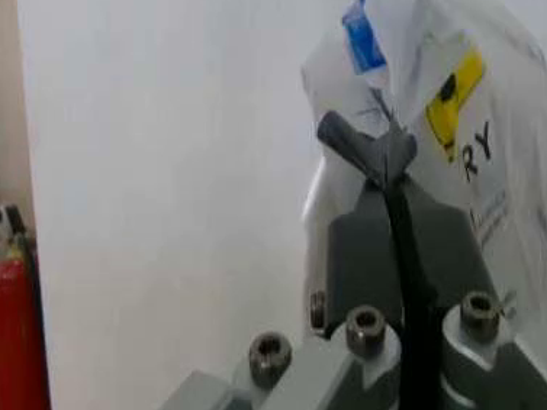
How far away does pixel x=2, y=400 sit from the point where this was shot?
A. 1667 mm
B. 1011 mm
B
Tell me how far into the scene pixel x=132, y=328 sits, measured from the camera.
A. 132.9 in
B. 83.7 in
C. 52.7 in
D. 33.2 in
D
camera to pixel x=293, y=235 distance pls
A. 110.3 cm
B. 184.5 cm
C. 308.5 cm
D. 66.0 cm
D
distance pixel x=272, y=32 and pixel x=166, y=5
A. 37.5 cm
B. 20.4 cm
B
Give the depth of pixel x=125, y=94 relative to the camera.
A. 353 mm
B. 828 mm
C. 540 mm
B
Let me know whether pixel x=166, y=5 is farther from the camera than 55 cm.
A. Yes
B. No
A
